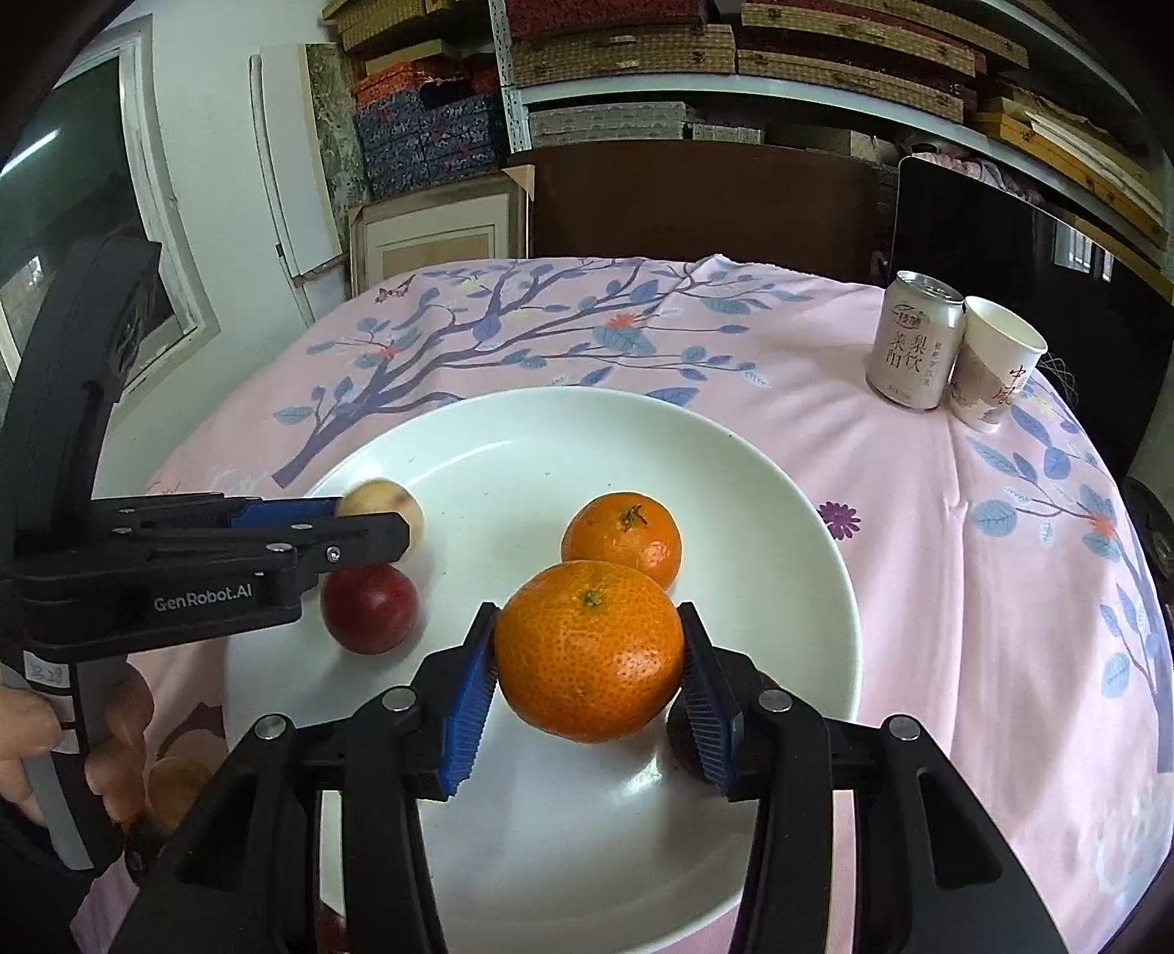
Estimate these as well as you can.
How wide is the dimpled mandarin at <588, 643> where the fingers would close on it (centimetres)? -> About 4.4 centimetres, judging by the image.
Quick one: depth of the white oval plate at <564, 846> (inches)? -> The white oval plate at <564, 846> sits about 4.6 inches away.
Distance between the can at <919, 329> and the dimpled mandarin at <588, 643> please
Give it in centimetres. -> About 29.5 centimetres.
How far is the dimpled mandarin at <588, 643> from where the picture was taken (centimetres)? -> That's 9.2 centimetres.
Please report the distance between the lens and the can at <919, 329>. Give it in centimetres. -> 22.6 centimetres or so.
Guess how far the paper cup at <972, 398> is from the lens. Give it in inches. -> Depth: 9.2 inches.
